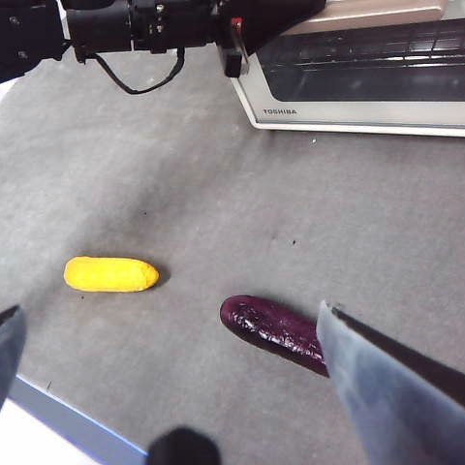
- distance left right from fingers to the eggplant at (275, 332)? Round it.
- 4 in to the right
